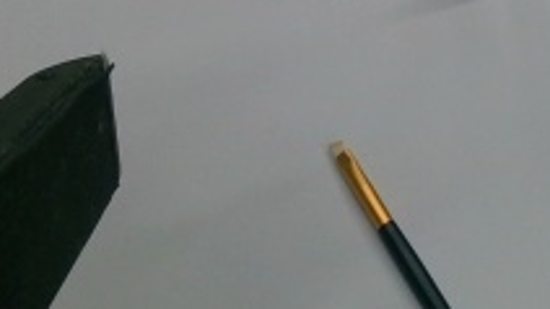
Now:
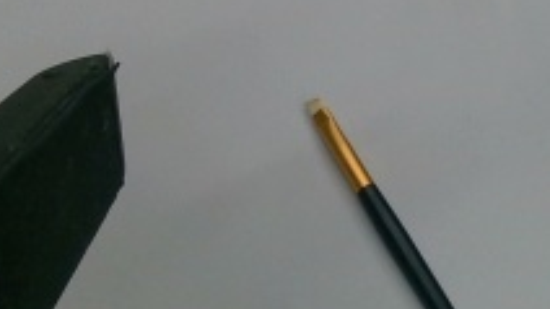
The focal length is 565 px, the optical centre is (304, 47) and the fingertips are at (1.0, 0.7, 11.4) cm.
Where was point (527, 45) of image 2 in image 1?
[532, 92]
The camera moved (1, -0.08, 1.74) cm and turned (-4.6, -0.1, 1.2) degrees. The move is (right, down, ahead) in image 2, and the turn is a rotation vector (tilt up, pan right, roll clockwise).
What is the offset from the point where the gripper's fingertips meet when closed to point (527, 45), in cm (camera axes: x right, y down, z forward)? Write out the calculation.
In image 1: (532, 92)
Lens distortion: small
With the camera's turn undone = (532, 92) rotated by (4.6, 0.1, -1.2) degrees = (533, 42)
Parallax in x = 533 - 527 = 6 px, too small to triangulate
Estimated depth ≈ 25.6 cm
Right of the camera = (x - centre x) × depth / focal length = (527 - 304) × 25.6 / 565 = 10.1 cm
Down from the camera = (y - centre y) × depth / focal length = (45 - 47) × 25.6 / 565 = -0.1 cm
From the fingertips = (right, down, depth) - fingertips = (10.1, -0.1, 25.6) - (1.0, 0.7, 11.4) = (9.1, -0.8, 14.2) cm
Between the fingers? no
